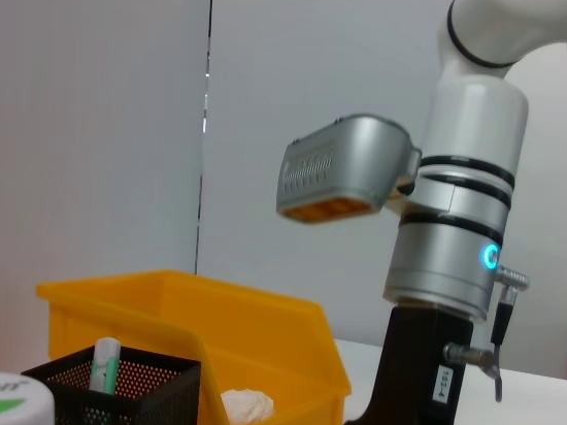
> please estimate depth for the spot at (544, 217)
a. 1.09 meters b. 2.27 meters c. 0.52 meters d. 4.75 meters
b
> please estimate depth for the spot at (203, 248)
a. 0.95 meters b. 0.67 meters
a
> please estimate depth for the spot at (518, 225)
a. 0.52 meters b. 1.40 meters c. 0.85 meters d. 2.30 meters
d
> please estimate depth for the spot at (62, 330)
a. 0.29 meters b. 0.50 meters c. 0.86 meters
b
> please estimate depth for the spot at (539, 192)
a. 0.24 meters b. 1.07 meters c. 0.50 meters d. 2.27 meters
d
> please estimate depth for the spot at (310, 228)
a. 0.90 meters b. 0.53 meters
a
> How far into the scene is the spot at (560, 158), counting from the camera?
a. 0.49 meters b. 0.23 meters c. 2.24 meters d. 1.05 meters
c
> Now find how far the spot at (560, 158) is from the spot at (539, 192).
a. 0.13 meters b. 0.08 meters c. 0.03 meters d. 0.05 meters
a
